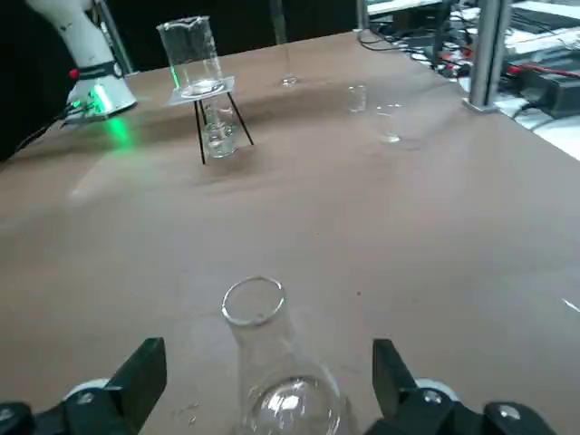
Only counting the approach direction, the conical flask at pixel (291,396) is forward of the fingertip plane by 126mm.
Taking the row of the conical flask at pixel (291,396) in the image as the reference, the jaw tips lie above it.
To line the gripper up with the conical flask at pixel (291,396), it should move 8mm to the right and 110mm down.
